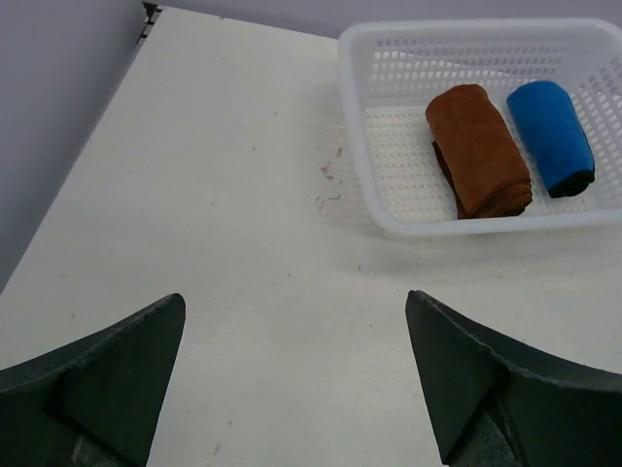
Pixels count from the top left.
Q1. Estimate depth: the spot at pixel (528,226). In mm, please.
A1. 334

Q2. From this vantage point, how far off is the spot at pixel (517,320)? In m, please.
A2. 0.402

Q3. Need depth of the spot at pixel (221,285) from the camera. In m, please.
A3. 0.398

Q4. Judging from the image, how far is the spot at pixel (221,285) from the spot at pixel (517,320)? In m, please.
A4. 0.318

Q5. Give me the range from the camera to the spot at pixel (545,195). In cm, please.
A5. 46.5

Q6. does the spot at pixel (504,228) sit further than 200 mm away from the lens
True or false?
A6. True

